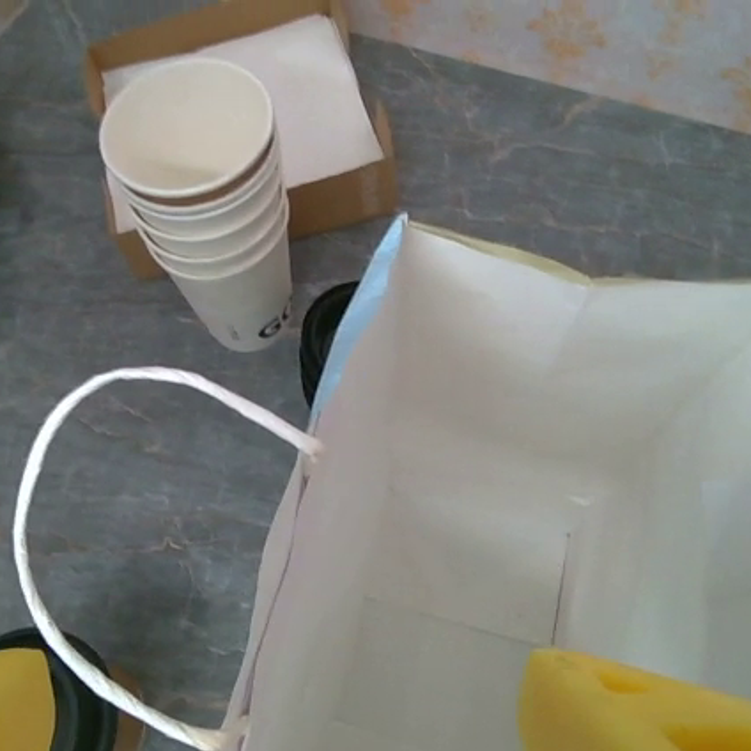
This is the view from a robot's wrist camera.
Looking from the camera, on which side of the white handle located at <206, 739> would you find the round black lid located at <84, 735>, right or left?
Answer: Left.
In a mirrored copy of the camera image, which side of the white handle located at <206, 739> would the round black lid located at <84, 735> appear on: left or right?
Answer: Right.
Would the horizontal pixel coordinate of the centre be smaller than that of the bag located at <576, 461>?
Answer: Yes.
